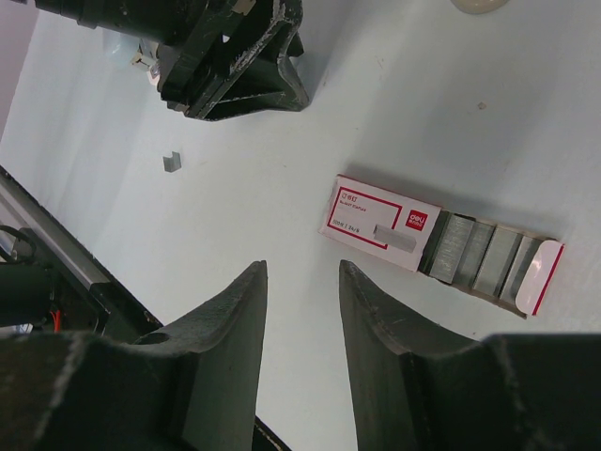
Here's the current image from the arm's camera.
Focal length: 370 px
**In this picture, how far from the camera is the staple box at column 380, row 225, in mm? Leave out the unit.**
211

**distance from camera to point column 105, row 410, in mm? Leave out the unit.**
36

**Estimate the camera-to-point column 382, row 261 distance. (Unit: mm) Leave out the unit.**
219

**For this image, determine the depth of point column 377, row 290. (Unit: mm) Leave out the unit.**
107

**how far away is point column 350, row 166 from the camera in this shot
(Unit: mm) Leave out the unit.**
235

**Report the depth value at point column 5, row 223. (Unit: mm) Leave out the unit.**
475

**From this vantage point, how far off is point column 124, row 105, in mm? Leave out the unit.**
368

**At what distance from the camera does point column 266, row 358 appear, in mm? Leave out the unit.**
257

